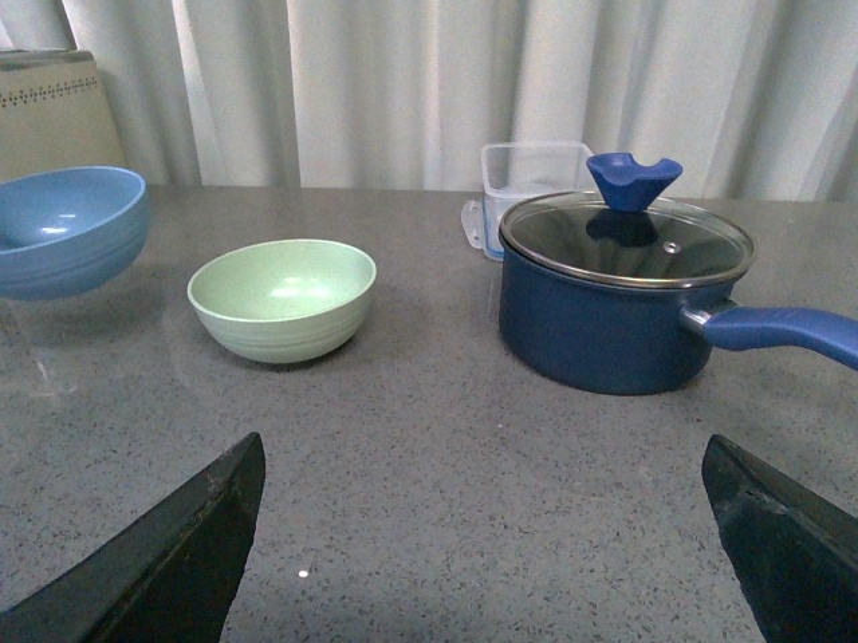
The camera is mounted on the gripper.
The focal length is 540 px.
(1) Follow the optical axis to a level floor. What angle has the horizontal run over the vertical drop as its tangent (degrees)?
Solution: 60°
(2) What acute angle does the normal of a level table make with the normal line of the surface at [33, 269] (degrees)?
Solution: 67°
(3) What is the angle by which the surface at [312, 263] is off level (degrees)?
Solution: 76°
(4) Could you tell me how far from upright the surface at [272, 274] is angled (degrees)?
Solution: 22°
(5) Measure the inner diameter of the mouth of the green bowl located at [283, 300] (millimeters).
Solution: 127 millimetres
